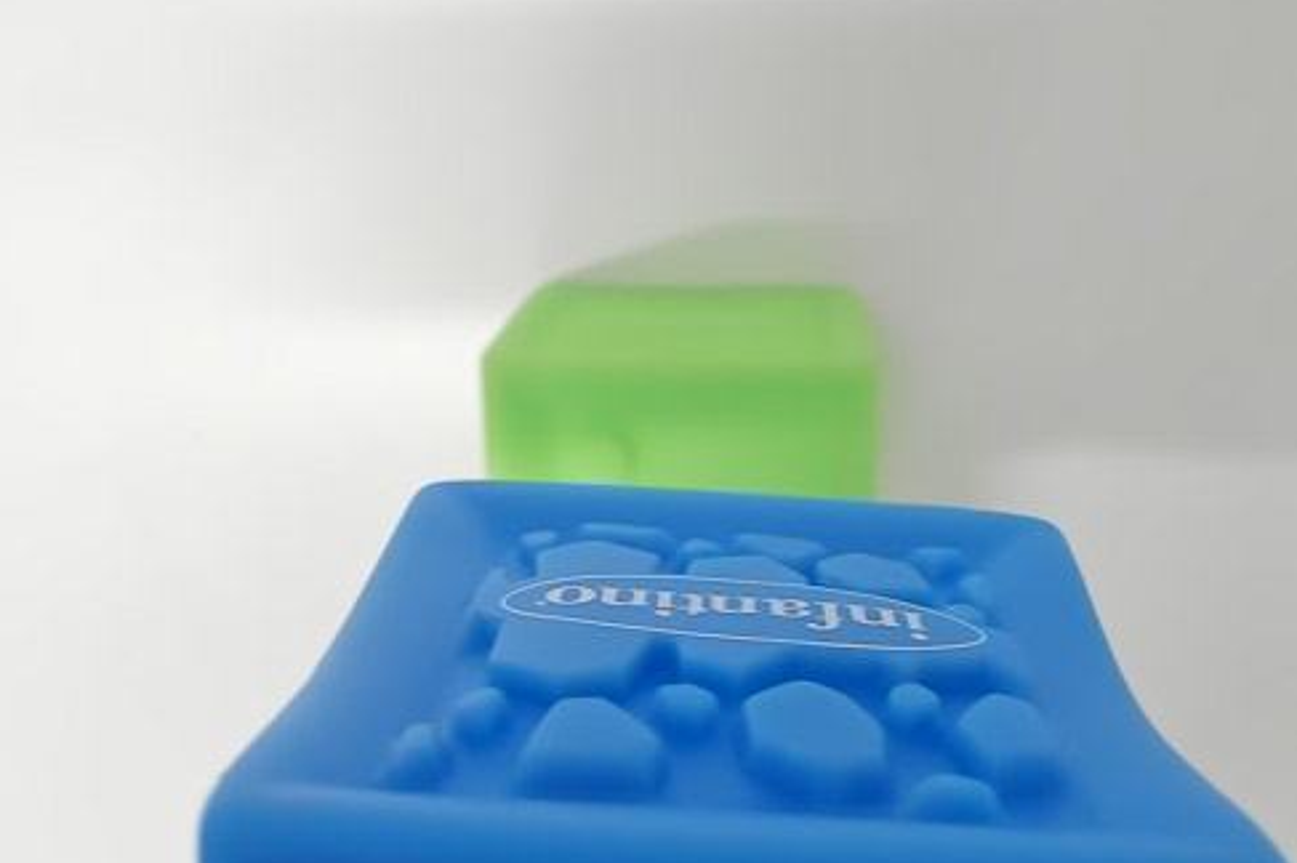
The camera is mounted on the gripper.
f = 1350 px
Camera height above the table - 228 mm.
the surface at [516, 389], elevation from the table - 51 mm.
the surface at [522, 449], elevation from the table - 50 mm.
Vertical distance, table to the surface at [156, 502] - 0 mm.
